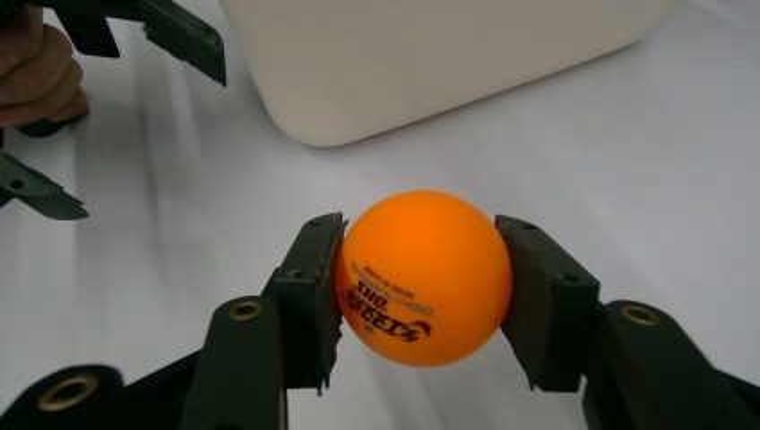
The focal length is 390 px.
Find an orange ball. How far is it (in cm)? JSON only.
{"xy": [423, 271], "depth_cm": 6.2}
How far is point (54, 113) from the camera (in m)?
0.211
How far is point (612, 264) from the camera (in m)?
0.172
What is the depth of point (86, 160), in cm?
21.8
